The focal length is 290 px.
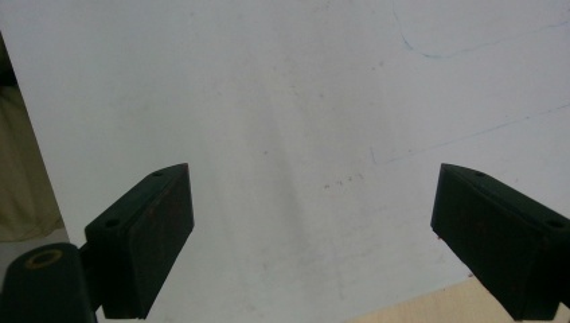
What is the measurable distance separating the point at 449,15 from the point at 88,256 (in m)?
0.298

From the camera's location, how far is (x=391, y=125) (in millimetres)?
247

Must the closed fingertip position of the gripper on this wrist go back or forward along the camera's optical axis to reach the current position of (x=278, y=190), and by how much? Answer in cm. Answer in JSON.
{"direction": "forward", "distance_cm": 12.7}

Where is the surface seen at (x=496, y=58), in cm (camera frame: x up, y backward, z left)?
(9.0, -25.5, -18.7)

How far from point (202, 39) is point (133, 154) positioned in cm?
10.4

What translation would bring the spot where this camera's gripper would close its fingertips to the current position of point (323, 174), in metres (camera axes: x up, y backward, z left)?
(-0.004, -0.130, -0.023)

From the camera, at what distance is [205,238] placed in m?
0.235

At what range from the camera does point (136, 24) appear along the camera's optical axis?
224 mm

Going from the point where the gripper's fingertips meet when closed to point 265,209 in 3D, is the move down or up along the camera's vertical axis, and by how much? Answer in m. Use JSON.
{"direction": "down", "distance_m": 0.033}

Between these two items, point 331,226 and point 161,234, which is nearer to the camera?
point 161,234

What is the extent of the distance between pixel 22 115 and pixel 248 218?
29.8 cm

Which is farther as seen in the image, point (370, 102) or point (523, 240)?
point (370, 102)

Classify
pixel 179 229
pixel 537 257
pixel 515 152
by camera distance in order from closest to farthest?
pixel 537 257, pixel 179 229, pixel 515 152

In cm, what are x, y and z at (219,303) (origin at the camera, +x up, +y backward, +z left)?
(-11.7, -23.9, 5.3)

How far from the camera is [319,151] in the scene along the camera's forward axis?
242mm

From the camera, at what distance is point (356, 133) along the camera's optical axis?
244 millimetres

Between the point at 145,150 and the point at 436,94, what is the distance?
0.245m

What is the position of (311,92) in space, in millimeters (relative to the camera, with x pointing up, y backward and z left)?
(56, -239, -22)

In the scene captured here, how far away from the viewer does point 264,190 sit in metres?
0.238

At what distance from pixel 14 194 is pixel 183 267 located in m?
0.225

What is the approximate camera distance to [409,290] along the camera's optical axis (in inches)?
10.04

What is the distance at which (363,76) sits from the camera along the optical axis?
243 millimetres

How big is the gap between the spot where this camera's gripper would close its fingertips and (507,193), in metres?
0.062

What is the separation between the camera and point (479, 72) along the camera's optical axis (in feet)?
0.833

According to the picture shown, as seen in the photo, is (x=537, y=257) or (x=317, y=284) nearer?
(x=537, y=257)

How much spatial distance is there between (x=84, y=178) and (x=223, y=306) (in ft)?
0.492

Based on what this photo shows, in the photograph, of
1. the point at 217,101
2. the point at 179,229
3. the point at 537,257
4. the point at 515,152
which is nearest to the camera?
the point at 537,257
